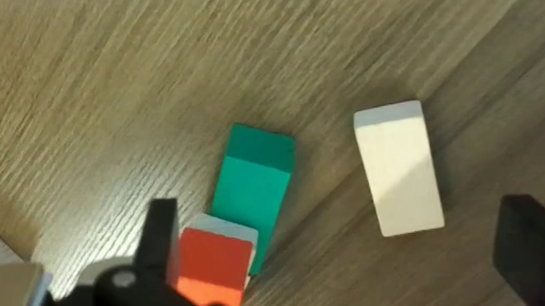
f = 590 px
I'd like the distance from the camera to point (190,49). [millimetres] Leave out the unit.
254
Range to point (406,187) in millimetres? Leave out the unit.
264
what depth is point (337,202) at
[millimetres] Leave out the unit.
290
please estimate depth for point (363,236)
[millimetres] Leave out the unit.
300
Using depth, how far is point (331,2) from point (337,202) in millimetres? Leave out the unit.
99
